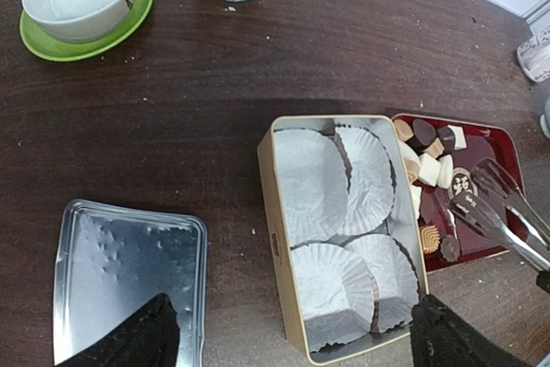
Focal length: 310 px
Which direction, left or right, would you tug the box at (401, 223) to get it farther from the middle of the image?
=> right
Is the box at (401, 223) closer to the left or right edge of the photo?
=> right
